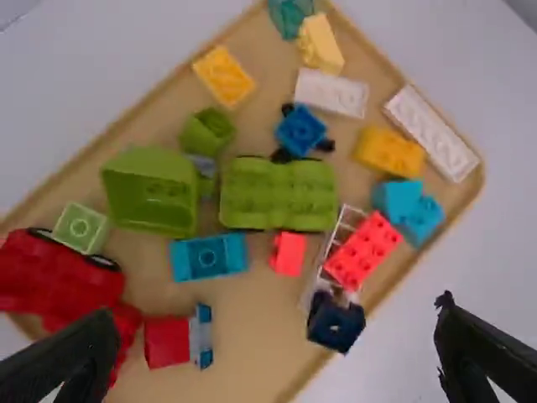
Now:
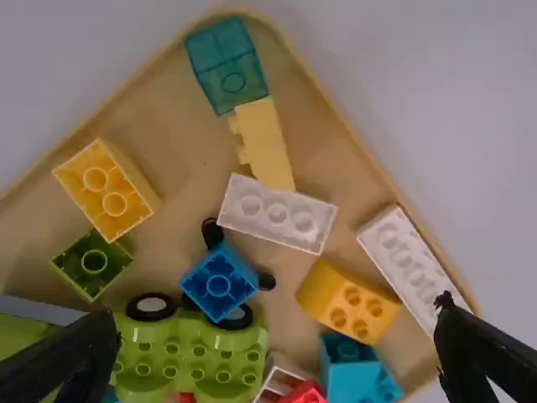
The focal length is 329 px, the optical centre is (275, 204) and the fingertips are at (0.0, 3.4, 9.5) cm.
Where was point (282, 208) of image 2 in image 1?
[334, 89]
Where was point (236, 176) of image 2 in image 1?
[303, 69]
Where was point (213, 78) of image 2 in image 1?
[287, 10]
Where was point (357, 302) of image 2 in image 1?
[395, 147]
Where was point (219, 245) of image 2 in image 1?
[298, 106]
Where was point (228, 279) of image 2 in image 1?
[308, 124]
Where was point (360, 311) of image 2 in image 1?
[398, 153]
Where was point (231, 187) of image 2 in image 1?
[300, 76]
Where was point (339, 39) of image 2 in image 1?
out of view
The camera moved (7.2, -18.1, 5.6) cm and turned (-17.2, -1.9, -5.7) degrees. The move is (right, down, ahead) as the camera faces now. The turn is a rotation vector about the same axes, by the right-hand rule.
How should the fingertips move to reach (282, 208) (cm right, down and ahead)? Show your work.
Same point in image 1: (334, 89)
Lens distortion: small
Without the rotation = (334, 89) rotated by (17.2, 1.9, 5.7) degrees = (375, -32)
Shift in y = -32 - 208 = -240 px
Pixels from centre = -32 - 204 = -236 px
Depth = (focal length · move down - pixels from centre · move ahead) / shift = (329 · (-18.1) - (-236) · 5.6) / (-240) = (-5954.9 - (-1321.6)) / (-240) = -4633.3 / (-240) = 19.3 cm
Right of the camera = (x - centre x) · depth / focal length = (282 - 275) · 19.3 / 329 = 0.4 cm
Down from the camera = (y - centre y) · depth / focal length = (208 - 204) · 19.3 / 329 = 0.2 cm
From the fingertips = (right, down, depth) - fingertips = (0.4, 0.2, 19.3) - (0.0, 3.4, 9.5) = (0.4, -3.2, 9.8) cm
Between the fingers? no
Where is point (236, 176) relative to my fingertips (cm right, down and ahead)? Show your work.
Same point in image 1: (303, 69)
Lens distortion: small
Without the rotation = (303, 69) rotated by (17.2, 1.9, 5.7) degrees = (342, -63)
Shift in y = -63 - 176 = -239 px
Pixels from centre = -63 - 204 = -267 px
Depth = (focal length · move down - pixels from centre · move ahead) / shift = (329 · (-18.1) - (-267) · 5.6) / (-239) = (-5954.9 - (-1495.2)) / (-239) = -4459.7 / (-239) = 18.7 cm
Right of the camera = (x - centre x) · depth / focal length = (236 - 275) · 18.7 / 329 = -2.2 cm
Down from the camera = (y - centre y) · depth / focal length = (176 - 204) · 18.7 / 329 = -1.6 cm
From the fingertips = (right, down, depth) - fingertips = (-2.2, -1.6, 18.7) - (0.0, 3.4, 9.5) = (-2.2, -5.0, 9.2) cm
Between the fingers? no
